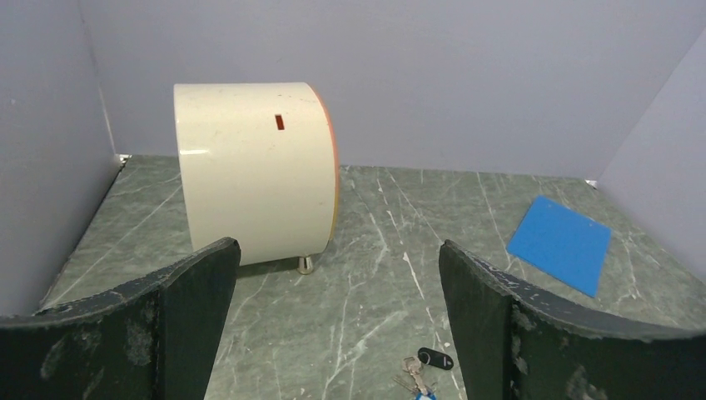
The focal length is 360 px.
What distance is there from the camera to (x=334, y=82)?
0.706 m

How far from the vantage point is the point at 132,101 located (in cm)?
66.9

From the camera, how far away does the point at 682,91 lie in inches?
31.19

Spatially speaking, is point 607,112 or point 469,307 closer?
point 469,307

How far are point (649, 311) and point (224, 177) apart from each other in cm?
71.7

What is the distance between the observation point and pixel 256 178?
0.393 metres

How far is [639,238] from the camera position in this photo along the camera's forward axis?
0.784m

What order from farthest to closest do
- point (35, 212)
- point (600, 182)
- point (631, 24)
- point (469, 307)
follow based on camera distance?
point (600, 182) > point (631, 24) > point (35, 212) > point (469, 307)

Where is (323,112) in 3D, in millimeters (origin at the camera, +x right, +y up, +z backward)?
(-34, 108, -431)

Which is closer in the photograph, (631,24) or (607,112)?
(631,24)

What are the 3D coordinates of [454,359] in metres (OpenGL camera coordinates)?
(0.136, -0.209, -0.476)

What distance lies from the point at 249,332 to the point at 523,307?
0.440 m

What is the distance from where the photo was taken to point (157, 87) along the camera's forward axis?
0.661 meters

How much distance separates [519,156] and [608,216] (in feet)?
0.791

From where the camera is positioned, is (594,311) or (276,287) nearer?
(594,311)

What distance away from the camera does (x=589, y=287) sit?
63.0cm

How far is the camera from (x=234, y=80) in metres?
0.675

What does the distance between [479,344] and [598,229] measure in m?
0.811

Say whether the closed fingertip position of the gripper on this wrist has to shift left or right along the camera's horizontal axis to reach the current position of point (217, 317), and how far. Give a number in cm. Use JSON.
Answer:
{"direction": "left", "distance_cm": 4.2}

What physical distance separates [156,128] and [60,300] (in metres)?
0.373

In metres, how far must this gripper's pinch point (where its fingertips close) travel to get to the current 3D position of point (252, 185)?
0.267

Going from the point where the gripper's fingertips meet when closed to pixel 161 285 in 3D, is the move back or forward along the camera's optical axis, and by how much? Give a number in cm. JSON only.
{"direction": "back", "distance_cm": 5.7}

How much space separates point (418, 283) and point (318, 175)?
0.267 m

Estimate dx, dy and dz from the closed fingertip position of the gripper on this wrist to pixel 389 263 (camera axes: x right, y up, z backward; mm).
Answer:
(68, -84, -449)

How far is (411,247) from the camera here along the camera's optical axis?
2.089ft

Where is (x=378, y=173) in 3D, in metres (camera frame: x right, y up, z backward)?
(0.059, 0.064, -0.814)

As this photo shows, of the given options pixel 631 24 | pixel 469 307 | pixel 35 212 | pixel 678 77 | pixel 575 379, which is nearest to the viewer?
pixel 575 379
